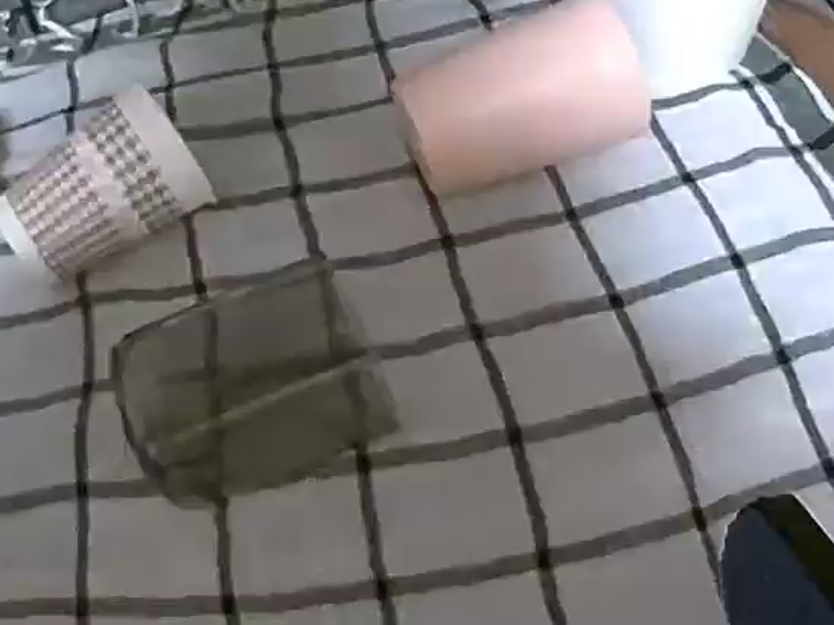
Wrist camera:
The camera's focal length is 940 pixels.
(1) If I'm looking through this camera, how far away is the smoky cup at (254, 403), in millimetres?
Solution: 377
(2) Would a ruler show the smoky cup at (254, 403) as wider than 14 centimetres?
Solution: No
